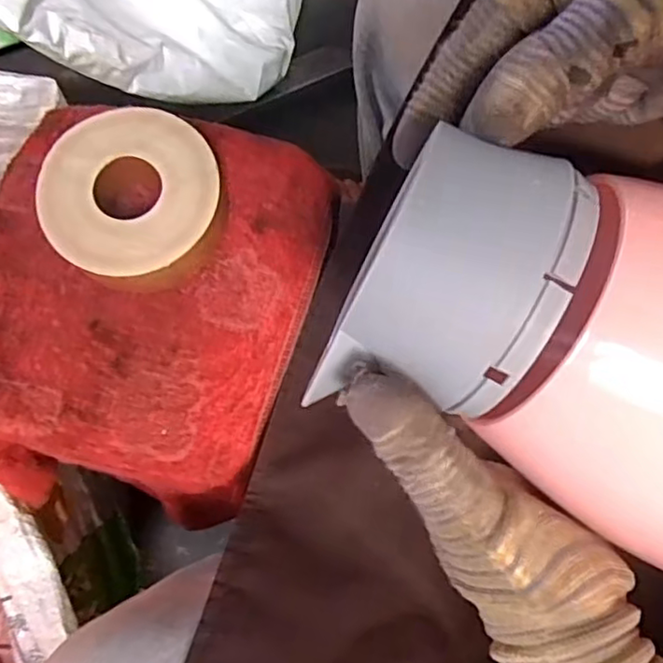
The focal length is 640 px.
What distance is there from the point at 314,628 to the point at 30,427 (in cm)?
19.3

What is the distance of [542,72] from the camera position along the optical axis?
203 millimetres

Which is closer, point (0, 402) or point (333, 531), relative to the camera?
point (333, 531)

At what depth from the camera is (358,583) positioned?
0.919 feet

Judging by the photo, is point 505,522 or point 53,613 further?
point 53,613

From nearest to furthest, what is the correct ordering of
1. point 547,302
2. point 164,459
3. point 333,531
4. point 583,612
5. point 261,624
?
point 547,302
point 583,612
point 261,624
point 333,531
point 164,459

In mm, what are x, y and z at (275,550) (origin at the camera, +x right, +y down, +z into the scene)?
(-25, 98, 287)

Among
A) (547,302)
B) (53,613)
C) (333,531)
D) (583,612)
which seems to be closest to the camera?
(547,302)

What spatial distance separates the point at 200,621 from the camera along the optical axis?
0.257m

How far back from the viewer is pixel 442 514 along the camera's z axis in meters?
0.201

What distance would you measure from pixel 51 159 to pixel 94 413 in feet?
0.464

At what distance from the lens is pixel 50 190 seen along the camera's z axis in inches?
13.71

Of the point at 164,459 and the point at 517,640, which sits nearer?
the point at 517,640

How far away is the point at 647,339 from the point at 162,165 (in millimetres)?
262

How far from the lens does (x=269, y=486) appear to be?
0.322 meters

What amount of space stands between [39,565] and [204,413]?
0.172 metres

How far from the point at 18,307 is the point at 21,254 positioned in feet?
0.106

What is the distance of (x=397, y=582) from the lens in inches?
11.23

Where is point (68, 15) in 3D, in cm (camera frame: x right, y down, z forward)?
(-23.0, -27.7, 56.0)

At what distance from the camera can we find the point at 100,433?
0.348 meters

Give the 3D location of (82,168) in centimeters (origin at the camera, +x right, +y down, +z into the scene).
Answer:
(-13.7, -8.9, 35.1)

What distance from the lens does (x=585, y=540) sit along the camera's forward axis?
219 mm

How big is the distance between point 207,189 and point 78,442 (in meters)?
0.155
